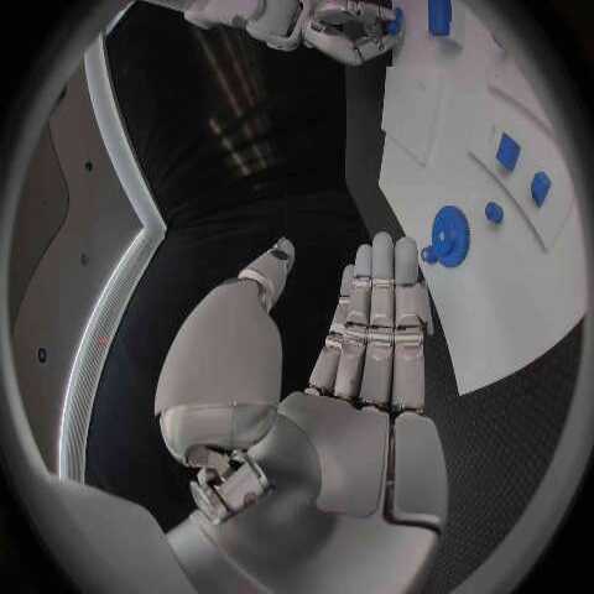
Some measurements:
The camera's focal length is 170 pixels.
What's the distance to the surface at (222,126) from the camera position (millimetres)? The surface at (222,126) sits about 894 millimetres away.
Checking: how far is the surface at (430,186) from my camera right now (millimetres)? Close to 174 millimetres.
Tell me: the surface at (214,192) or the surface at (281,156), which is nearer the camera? The surface at (281,156).
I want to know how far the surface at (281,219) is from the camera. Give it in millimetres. 1220 millimetres.
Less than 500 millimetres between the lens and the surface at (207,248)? no
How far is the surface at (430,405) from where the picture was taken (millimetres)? 206 millimetres.
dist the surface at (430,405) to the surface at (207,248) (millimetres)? Around 1480 millimetres, point to point.
